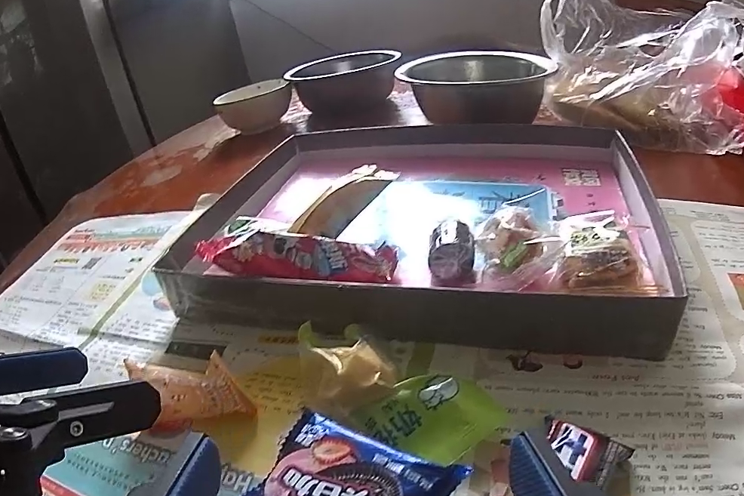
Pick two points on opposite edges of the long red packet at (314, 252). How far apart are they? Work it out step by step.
True span ≈ 11.4 cm
Edges: (197, 246), (397, 257)
Span in pixels = sqrt((397 - 197)^2 + (257 - 246)^2) = 200 px
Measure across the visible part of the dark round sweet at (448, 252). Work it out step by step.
True span ≈ 2.5 cm
Edges: (428, 252), (474, 252)
Span in pixels = 474 - 428 = 46 px
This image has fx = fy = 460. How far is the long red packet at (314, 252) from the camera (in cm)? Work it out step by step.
Distance = focal length * true span / span in pixels = 460 * 11.4 / 200 = 26.2 cm
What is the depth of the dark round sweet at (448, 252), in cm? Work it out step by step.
Distance = focal length * true span / span in pixels = 460 * 2.5 / 46 = 25.0 cm
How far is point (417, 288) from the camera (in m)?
0.213
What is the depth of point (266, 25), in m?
1.247
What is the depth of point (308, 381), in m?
0.209
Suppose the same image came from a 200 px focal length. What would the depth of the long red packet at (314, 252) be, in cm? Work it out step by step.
Distance = focal length * true span / span in pixels = 200 * 11.4 / 200 = 11.4 cm
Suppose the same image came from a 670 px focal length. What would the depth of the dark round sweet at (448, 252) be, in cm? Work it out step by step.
Distance = focal length * true span / span in pixels = 670 * 2.5 / 46 = 36.4 cm
